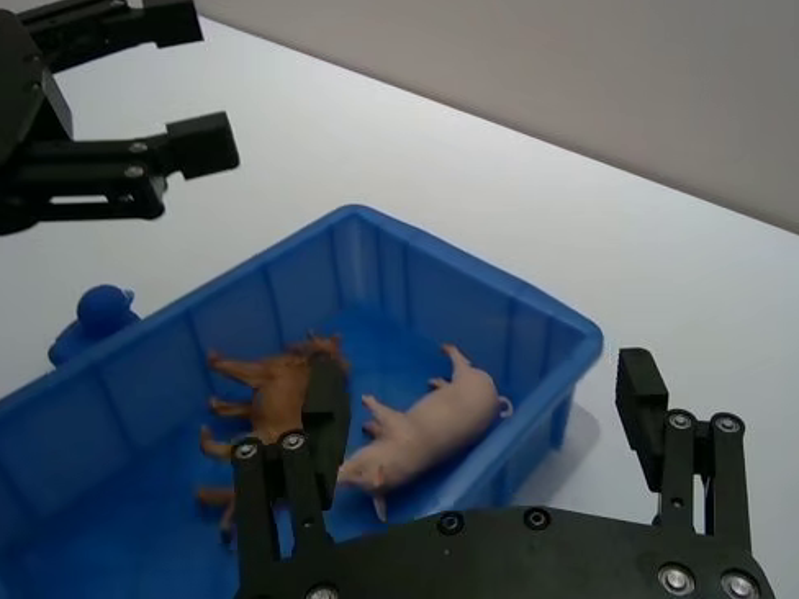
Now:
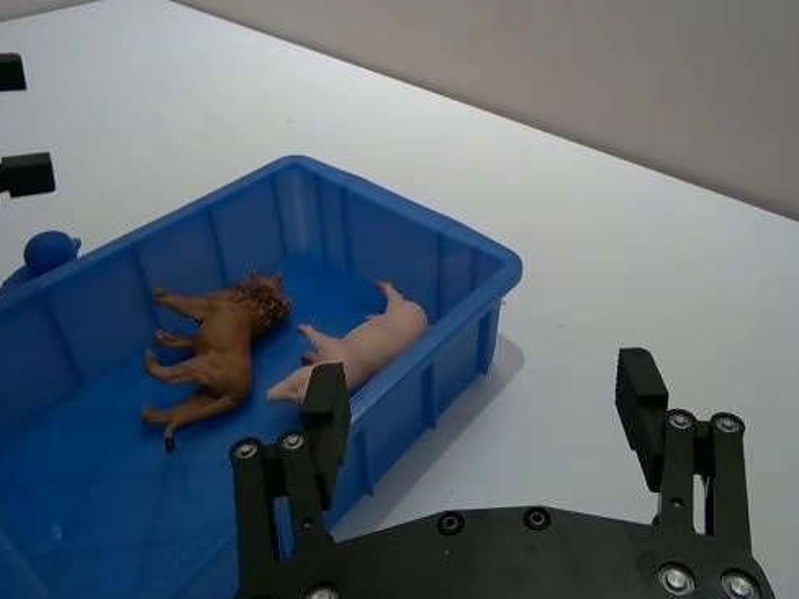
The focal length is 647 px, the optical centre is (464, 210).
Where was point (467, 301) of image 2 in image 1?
[546, 384]
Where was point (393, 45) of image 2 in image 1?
[449, 73]
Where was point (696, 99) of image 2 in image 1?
[779, 135]
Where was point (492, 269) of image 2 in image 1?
[569, 341]
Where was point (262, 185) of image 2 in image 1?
[320, 239]
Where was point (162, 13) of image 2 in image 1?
[216, 41]
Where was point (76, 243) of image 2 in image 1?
[128, 296]
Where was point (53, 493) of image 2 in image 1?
[104, 582]
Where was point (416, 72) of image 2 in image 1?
[473, 102]
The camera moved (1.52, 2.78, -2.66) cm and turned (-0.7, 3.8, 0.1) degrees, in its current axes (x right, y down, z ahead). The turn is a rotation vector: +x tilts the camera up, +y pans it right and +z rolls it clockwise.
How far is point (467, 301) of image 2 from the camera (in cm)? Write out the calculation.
Same point in image 1: (546, 384)
Lens distortion: small
With the camera's turn undone = (546, 384) rotated by (0.7, -3.8, -0.1) degrees = (503, 374)
Shift in y = 374 - 301 = 73 px
Pixels from centre = 374 - 210 = 164 px
Depth = (focal length * move down - pixels from centre * move ahead) / shift = (647 * 2.78 - 164 * (-2.66)) / 73 = (1798.66 - (-436.24)) / 73 = 2234.9 / 73 = 30.6 cm
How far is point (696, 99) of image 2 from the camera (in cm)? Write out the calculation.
Same point in image 1: (779, 135)
Lens distortion: small
With the camera's turn undone = (779, 135) rotated by (0.7, -3.8, -0.1) degrees = (728, 129)
Shift in x = 728 - 696 = 32 px
Pixels from centre = 728 - 464 = 264 px
Depth = (focal length * move right - pixels from centre * move ahead) / shift = (647 * 1.52 - 264 * (-2.66)) / 32 = (983.44 - (-702.24)) / 32 = 1685.68 / 32 = 52.7 cm
